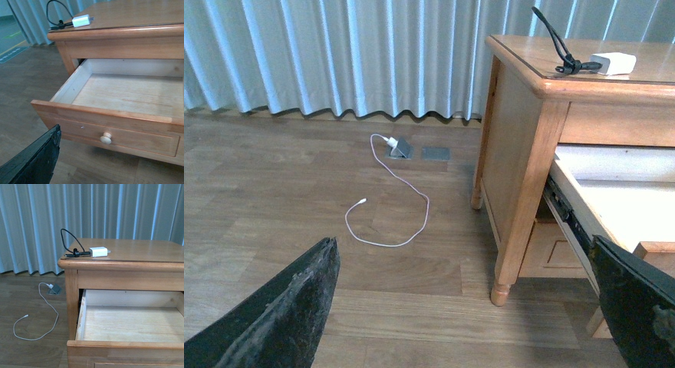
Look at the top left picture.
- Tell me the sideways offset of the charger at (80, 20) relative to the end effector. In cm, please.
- 8.9 centimeters left
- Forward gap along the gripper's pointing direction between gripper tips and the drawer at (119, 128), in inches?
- About 6.3 inches
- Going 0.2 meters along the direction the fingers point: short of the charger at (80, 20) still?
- Yep
